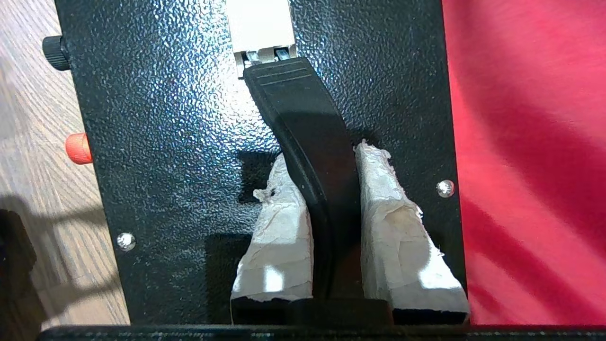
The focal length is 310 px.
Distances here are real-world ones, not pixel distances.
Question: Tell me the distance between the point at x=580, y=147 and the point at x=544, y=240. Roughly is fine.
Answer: 2 in

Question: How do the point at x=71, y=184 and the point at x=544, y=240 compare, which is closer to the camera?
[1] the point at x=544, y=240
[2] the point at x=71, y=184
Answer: 1

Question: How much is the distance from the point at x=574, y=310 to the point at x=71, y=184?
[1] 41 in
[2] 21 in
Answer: 2

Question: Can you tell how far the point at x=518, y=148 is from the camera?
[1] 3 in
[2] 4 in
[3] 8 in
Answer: 3

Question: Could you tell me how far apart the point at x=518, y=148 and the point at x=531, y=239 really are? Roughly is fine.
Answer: 2 in

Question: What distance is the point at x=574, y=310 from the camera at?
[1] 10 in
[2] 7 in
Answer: 2

